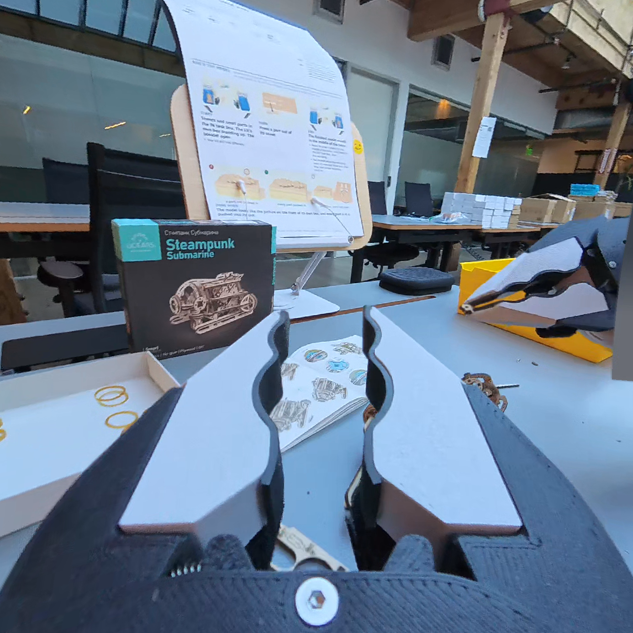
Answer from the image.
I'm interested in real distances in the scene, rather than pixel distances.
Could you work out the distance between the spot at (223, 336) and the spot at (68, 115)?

approximately 4.10 metres

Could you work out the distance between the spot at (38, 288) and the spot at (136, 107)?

approximately 2.03 metres

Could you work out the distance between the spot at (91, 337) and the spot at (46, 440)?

approximately 0.24 metres

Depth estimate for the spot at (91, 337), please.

approximately 0.54 metres

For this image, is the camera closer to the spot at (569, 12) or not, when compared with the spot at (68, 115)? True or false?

false

